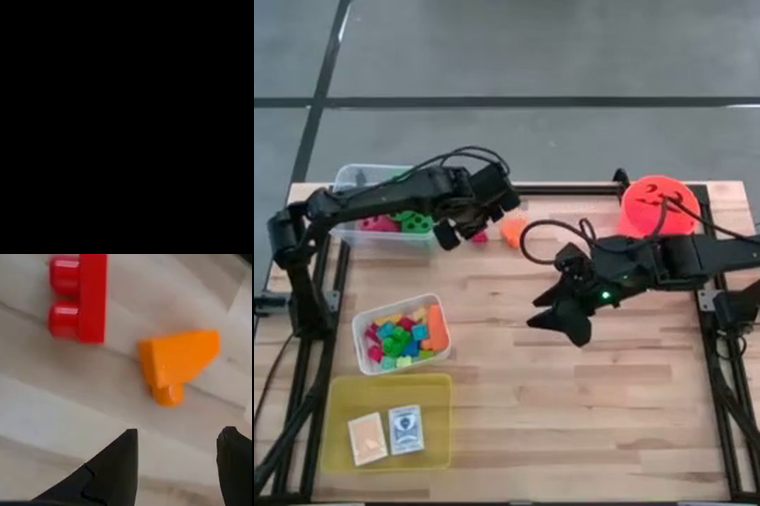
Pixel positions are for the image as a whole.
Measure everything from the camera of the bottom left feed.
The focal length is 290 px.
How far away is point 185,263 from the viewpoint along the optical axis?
25.6 cm

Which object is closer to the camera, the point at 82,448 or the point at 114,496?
the point at 114,496

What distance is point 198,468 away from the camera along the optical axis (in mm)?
291

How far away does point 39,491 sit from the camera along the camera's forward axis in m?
0.244

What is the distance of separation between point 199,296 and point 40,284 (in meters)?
0.137

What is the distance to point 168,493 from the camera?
283 mm

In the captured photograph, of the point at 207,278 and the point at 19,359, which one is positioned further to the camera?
the point at 207,278

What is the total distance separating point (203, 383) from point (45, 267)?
0.560ft

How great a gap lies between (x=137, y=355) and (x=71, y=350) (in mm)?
56

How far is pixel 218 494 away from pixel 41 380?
0.219 m

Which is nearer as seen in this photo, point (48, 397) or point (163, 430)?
point (48, 397)

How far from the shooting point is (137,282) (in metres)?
0.245

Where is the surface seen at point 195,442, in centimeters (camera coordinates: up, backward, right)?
(-6.3, -28.5, 7.1)

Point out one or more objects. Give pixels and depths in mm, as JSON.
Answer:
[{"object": "red block", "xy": [81, 296], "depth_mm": 203}, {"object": "orange block", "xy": [175, 363], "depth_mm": 231}]

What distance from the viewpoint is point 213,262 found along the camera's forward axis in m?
0.264

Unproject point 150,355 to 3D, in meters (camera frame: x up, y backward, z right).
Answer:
(0.019, -0.231, 0.020)

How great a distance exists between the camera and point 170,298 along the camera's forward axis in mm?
256

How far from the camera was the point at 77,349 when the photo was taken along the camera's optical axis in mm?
238
